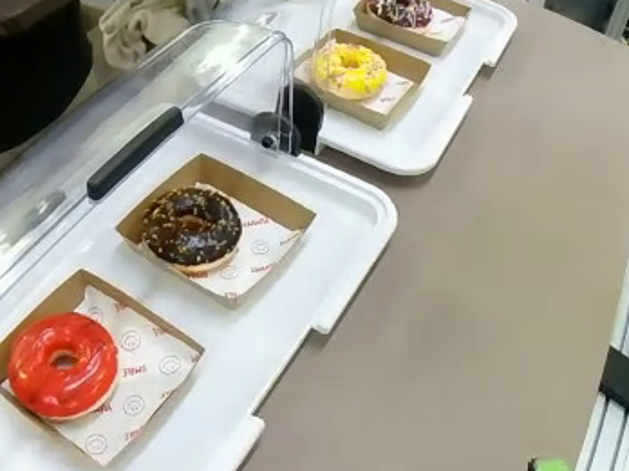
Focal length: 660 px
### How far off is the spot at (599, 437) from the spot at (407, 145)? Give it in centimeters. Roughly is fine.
Straight line: 41 centimeters.

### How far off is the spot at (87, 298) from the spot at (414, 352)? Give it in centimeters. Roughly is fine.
Straight line: 29 centimeters.

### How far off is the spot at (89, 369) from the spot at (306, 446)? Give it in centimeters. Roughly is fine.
Straight line: 18 centimeters.

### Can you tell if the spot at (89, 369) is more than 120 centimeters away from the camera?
no

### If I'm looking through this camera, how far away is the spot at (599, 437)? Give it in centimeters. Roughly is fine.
Roughly 69 centimeters from the viewpoint.

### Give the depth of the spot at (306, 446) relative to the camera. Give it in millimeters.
Roughly 502 millimeters from the viewpoint.

